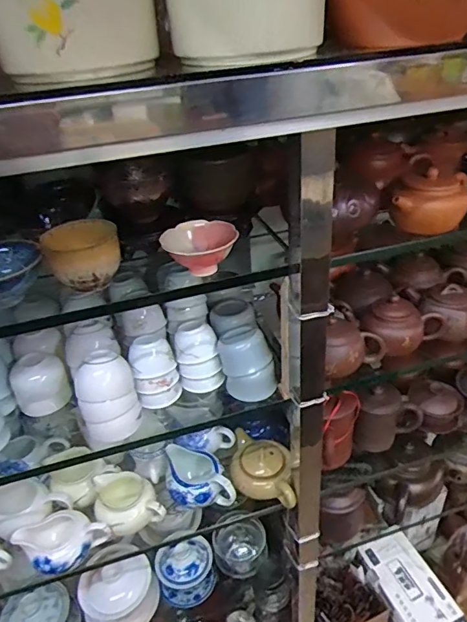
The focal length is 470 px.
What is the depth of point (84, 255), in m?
0.43
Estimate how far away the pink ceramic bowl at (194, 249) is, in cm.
47.4
